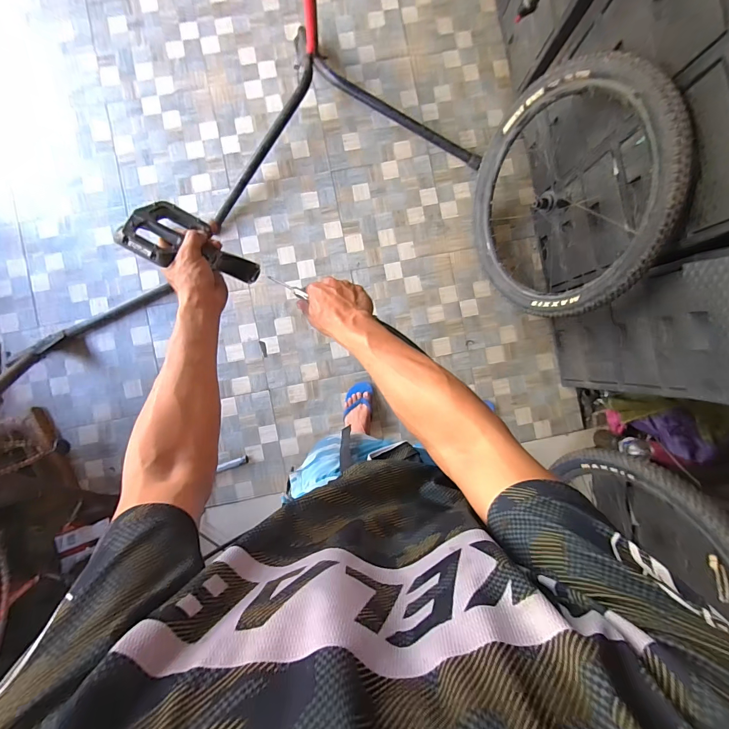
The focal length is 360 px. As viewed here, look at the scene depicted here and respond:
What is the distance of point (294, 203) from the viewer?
138.0 centimetres

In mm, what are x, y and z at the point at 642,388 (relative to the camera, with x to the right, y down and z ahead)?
(836, 72, 1079)

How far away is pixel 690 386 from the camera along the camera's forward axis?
0.853m

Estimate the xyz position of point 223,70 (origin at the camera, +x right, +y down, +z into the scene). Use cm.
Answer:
(-52.6, -110.0, 134.6)

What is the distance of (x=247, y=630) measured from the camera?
205 mm

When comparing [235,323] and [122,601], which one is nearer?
[122,601]

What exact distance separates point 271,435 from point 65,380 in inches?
30.63

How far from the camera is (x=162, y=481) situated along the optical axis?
1.097 feet

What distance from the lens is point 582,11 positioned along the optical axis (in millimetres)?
1031

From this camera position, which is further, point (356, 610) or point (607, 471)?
point (607, 471)

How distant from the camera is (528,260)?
1428 mm

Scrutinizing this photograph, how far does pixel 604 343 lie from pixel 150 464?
4.341ft

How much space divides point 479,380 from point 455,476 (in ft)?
3.820

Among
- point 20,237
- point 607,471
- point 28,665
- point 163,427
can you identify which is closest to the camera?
point 28,665

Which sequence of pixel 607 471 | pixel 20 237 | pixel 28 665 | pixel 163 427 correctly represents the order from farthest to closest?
pixel 20 237, pixel 607 471, pixel 163 427, pixel 28 665

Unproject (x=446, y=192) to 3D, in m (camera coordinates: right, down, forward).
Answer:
(0.323, -0.678, 1.414)

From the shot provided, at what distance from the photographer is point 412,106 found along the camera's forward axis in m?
1.402

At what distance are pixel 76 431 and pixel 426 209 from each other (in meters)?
1.563

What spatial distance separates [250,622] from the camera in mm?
209

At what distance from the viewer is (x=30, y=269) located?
1.303m

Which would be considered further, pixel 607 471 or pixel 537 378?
pixel 537 378

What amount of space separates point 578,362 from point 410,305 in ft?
2.113

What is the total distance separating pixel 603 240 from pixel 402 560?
1.197m
